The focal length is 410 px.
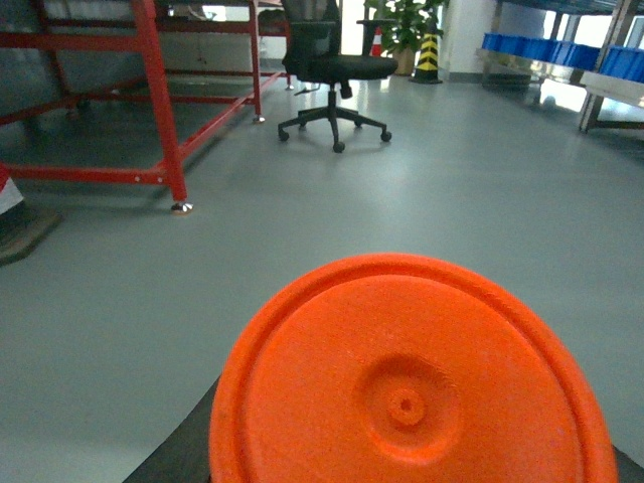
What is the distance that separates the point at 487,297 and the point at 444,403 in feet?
0.066

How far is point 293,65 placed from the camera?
2082 mm

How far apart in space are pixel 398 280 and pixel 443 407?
0.93 inches

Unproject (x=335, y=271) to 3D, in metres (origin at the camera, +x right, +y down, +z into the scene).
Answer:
(0.001, 0.004, 0.073)

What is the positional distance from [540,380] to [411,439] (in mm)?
24

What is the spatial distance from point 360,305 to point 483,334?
0.87 inches

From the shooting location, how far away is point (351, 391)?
0.072 meters

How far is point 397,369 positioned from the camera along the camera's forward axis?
2.84 inches

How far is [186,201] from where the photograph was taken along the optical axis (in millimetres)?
1540

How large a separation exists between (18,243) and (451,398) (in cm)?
147.1

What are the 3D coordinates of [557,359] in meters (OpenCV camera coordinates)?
(0.039, 0.019, 0.069)

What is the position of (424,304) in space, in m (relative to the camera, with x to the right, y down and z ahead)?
(0.016, 0.010, 0.071)

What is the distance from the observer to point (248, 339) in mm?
71

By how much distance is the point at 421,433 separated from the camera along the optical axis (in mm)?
70

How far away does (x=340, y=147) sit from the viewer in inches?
83.67

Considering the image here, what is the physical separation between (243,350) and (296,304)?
0.012m

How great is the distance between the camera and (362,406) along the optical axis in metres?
0.071

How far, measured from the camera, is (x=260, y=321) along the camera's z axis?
0.071 m
